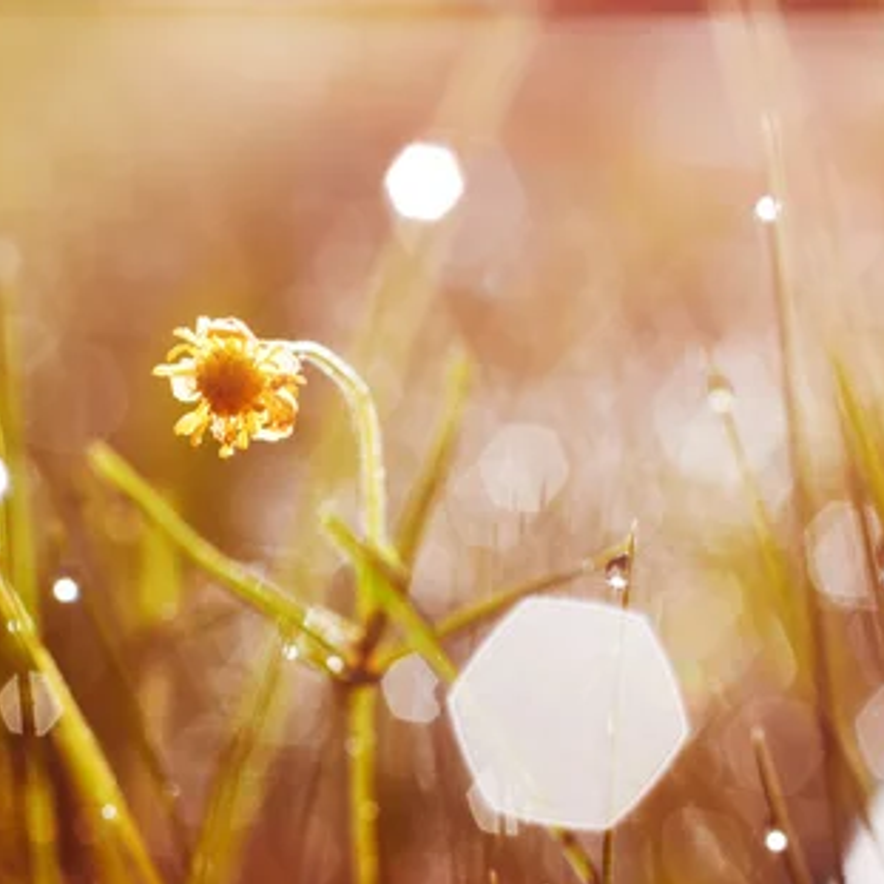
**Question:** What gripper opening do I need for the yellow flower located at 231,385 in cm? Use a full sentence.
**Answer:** To fit around the yellow flower located at 231,385, the fingers should spread 1.0 centimetres.

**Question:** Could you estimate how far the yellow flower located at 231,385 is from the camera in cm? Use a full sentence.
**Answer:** From the look of it, the yellow flower located at 231,385 is 16.3 centimetres from the camera.

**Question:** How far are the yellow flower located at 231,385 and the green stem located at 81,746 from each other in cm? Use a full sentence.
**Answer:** The estimated distance from the green stem located at 81,746 to the yellow flower located at 231,385 is 2.7 centimetres.

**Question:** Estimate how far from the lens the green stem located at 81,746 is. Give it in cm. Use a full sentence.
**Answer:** The green stem located at 81,746 has a depth from the camera of 15.7 centimetres.

